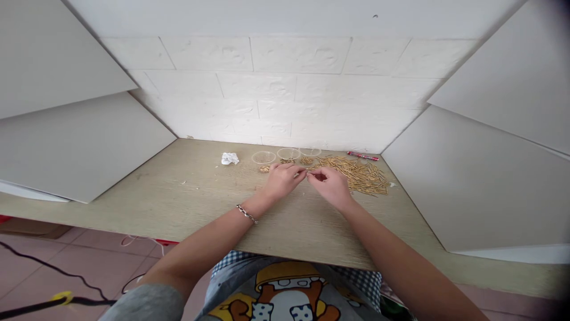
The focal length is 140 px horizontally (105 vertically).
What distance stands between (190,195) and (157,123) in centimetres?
56.9

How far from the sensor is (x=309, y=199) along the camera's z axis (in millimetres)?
350

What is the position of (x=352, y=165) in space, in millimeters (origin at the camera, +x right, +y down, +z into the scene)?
(236, 16, 456)

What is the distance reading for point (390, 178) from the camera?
0.42 metres

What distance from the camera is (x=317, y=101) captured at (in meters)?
0.38

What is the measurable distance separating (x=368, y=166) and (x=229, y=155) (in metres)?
0.45

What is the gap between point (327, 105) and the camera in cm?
38.3

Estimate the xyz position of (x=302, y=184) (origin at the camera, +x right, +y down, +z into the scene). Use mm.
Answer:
(64, 86, 395)

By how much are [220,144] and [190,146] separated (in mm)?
111

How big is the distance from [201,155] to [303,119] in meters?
0.38

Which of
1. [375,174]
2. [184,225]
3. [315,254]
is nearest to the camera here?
[315,254]

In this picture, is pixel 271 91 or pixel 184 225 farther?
pixel 271 91

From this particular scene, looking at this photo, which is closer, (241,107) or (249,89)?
(249,89)

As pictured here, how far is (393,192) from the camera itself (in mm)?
373

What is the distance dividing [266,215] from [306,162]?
0.775 ft

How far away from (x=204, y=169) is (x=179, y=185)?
0.09 m

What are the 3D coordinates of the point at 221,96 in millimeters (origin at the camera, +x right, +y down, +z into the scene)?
(-164, -243, 401)

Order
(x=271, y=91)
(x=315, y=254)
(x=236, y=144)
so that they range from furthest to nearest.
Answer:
(x=236, y=144) → (x=271, y=91) → (x=315, y=254)

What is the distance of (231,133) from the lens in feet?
1.73

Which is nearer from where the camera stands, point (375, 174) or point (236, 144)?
point (375, 174)

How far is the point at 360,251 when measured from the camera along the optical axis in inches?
10.34

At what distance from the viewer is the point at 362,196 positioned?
0.36 metres

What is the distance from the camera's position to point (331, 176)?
27.8cm
